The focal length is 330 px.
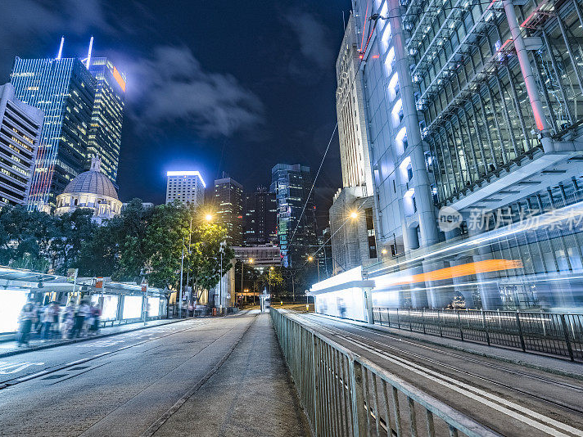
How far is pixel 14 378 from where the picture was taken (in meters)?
7.91

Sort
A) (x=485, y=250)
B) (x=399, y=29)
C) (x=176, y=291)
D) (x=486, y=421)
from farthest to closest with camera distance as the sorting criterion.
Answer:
(x=176, y=291)
(x=399, y=29)
(x=485, y=250)
(x=486, y=421)

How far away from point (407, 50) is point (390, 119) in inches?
304

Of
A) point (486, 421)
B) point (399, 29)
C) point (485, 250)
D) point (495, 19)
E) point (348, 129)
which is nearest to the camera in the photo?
point (486, 421)

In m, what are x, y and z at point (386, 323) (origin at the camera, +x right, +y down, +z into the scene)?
(6.56, 7.24, 22.37)

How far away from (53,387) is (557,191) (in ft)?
97.8

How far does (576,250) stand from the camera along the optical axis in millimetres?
19439

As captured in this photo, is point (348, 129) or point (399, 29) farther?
point (348, 129)

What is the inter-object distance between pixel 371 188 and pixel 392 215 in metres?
18.7

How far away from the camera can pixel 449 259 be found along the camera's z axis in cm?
1965

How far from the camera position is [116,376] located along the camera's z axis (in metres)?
7.89

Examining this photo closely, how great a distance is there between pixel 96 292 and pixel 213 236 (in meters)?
22.5

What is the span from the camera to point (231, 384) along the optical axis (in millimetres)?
6964

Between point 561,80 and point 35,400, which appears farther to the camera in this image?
point 561,80

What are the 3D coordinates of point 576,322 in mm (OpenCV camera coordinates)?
(8601, 3149, 9789)

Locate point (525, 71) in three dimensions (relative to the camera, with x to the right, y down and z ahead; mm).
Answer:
(14318, -8996, 19902)

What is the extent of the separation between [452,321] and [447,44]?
25.6m

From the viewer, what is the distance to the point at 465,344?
12.3m

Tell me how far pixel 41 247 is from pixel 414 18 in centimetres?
5766

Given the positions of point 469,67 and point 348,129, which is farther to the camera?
point 348,129

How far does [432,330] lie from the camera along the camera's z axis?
1678 cm

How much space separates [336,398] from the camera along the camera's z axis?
3.18 meters

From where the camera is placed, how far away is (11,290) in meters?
15.6
